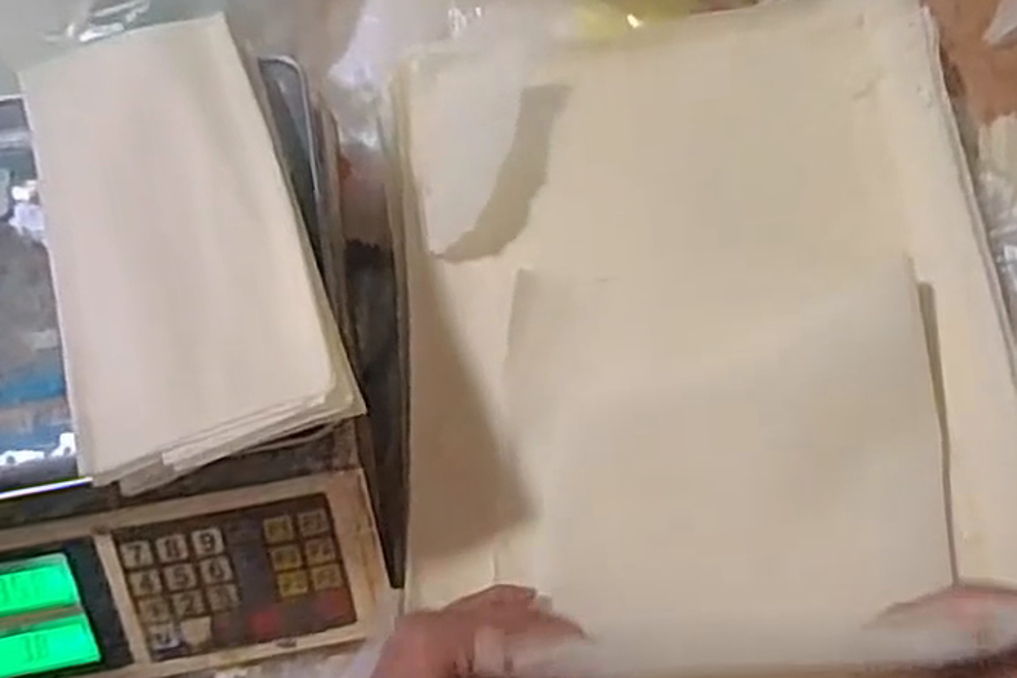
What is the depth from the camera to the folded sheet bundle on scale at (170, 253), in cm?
46.1
